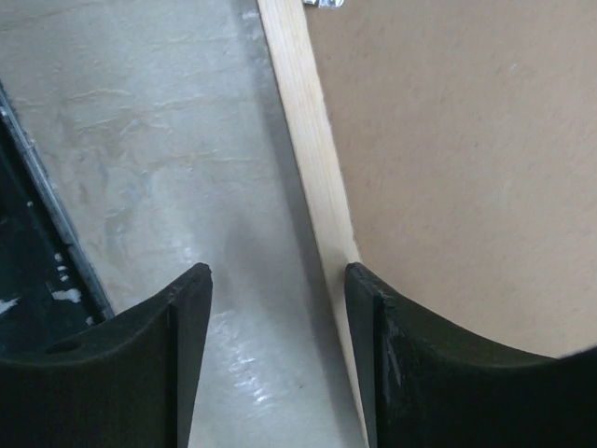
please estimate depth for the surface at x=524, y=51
Around 15.3 cm
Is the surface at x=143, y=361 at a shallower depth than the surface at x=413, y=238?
Yep
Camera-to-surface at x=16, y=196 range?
Around 16.3 cm
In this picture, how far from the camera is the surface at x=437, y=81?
Around 15.3 cm
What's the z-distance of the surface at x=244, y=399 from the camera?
Around 18.1 cm
